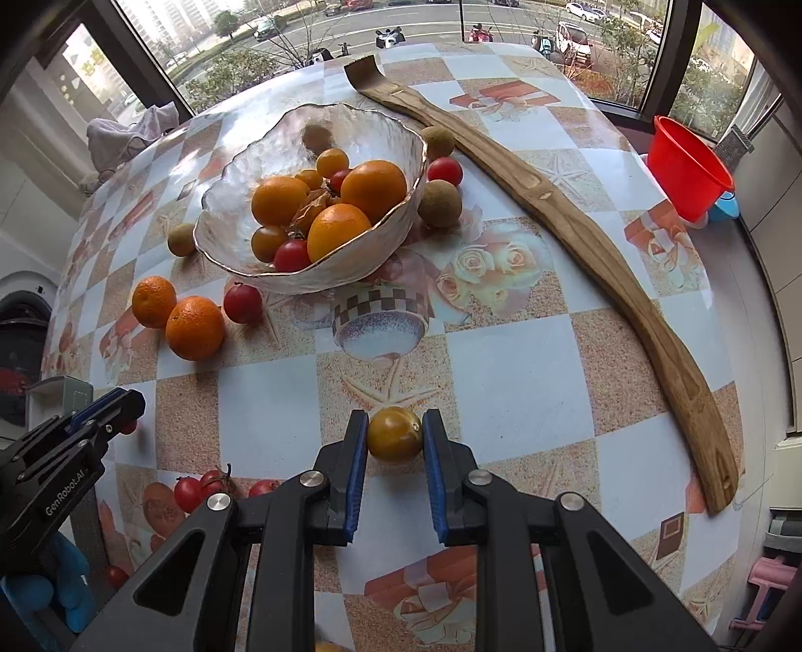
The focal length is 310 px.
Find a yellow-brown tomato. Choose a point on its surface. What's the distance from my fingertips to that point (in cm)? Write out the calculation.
Where the fingertips would meet: pixel (395, 427), depth ≈ 12.9 cm
Yellow-brown tomato: pixel (394, 434), depth ≈ 10.5 cm
Ahead = object depth - fingertip depth = 10.5 - 12.9 = -2.4 cm
Right of the fingertips ≈ -0.1 cm
Down from the fingertips ≈ -0.4 cm
Distance = √(ahead² + right² + down²) = √((-2.4)² + (-0.1)² + (-0.4)²) = 2.4 cm
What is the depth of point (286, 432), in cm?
14.6
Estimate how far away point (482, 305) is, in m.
0.15
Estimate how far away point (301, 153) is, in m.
0.18
